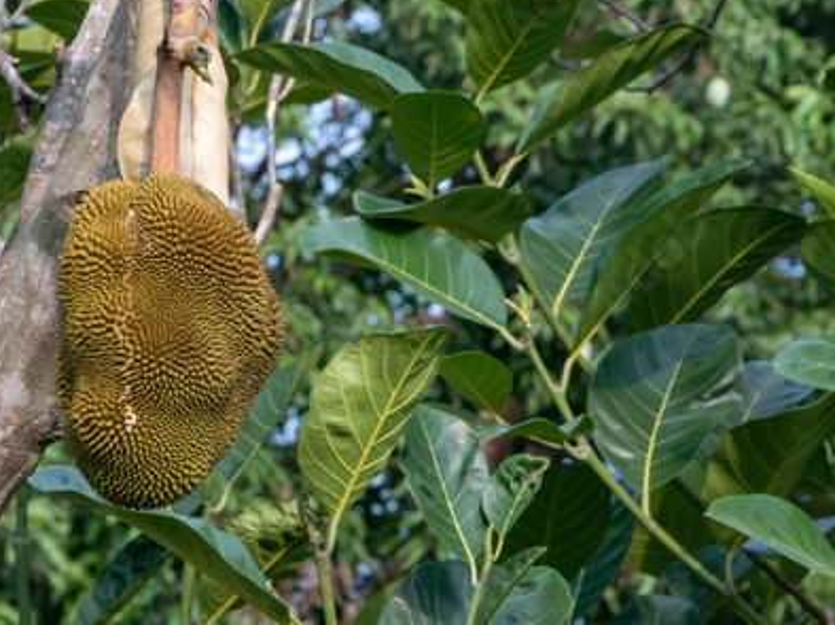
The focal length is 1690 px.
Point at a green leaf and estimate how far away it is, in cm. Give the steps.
Location: (363, 414)
Opposite edges: (327, 547), (412, 331)
Size in the image = sqrt((412 - 327)^2 + (547 - 331)^2) = 232 px
Actual size ≈ 22.3 cm
Distance = focal length * actual size / size in the image = 1690 * 22.3 / 232 = 162.4 cm
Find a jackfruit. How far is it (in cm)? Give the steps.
Location: (160, 335)
Opposite edges: (147, 505), (168, 174)
Size in the image = sqrt((168 - 147)^2 + (505 - 174)^2) = 332 px
Actual size ≈ 27.4 cm
Distance = focal length * actual size / size in the image = 1690 * 27.4 / 332 = 139.5 cm
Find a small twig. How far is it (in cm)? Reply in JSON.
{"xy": [9, 79], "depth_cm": 172.5}
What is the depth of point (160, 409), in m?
1.38
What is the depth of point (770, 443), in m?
1.78
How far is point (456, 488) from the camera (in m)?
1.70
